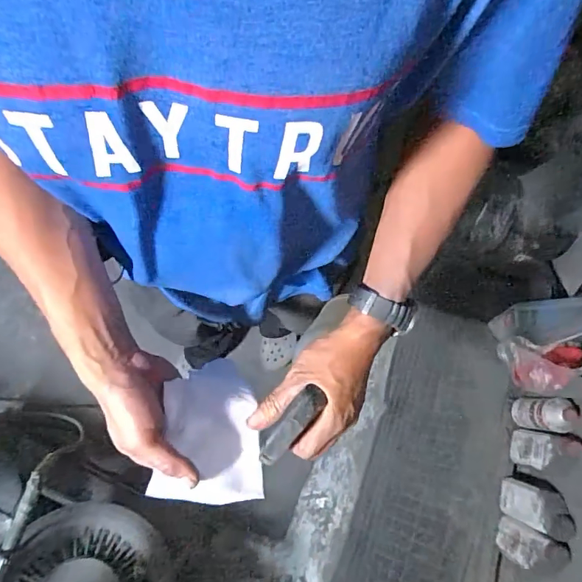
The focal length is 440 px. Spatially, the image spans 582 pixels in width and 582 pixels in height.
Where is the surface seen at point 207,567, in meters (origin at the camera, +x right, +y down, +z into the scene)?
(-0.226, 0.749, 1.197)

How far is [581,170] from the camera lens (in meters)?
0.975

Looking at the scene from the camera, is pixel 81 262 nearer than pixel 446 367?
Yes

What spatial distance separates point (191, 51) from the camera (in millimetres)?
207

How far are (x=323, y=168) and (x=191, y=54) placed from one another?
0.359 feet

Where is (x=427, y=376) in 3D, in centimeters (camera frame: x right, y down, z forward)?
(39.9, 24.9, 129.3)

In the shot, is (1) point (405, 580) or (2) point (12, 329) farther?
(2) point (12, 329)

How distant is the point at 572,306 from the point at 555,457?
0.364 meters

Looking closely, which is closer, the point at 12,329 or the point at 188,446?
the point at 188,446

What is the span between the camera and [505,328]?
1.130 m

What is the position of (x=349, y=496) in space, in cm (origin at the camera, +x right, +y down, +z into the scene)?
(16.2, 56.9, 122.7)

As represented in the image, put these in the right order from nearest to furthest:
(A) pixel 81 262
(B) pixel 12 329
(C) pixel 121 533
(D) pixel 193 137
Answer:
1. (D) pixel 193 137
2. (A) pixel 81 262
3. (C) pixel 121 533
4. (B) pixel 12 329

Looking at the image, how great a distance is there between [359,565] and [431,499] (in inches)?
10.31

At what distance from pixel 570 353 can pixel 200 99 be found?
3.575ft

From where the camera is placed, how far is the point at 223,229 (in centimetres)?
35.1

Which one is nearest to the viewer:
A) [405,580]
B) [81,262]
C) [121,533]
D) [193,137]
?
[193,137]

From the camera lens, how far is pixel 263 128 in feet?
0.803

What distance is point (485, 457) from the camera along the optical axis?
47.59 inches

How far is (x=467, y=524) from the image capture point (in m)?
1.155

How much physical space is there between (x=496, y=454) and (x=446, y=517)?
218mm

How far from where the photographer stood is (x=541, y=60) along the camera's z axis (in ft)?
0.878

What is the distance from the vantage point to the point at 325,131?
0.255 m

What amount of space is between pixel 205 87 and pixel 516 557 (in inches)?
49.61
